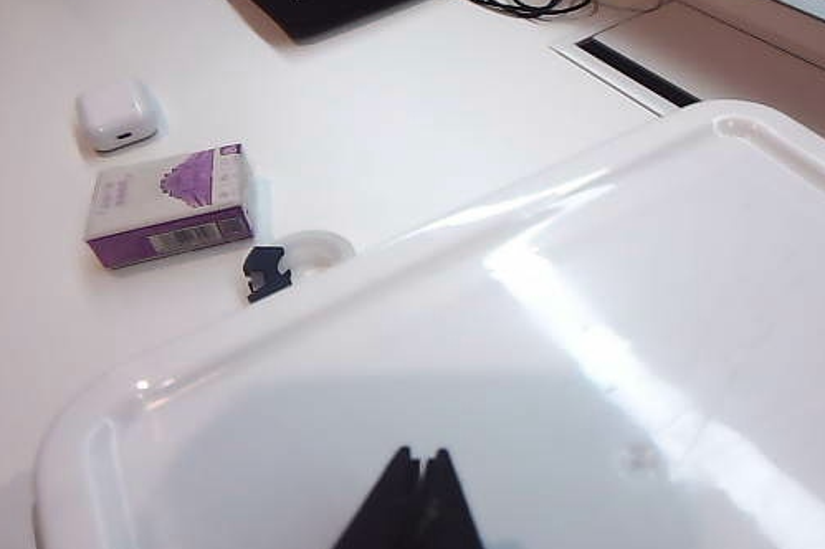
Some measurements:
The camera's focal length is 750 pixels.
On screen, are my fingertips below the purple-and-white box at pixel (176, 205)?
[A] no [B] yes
B
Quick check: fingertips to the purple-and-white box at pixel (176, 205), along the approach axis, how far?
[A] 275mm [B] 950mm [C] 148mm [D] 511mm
A
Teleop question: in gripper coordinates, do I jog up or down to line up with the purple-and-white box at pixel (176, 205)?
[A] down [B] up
A
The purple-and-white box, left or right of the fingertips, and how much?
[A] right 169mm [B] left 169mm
B
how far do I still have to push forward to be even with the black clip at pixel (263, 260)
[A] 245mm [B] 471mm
A
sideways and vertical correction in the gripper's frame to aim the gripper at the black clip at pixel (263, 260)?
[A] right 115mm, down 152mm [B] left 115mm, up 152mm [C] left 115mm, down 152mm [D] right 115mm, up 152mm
C
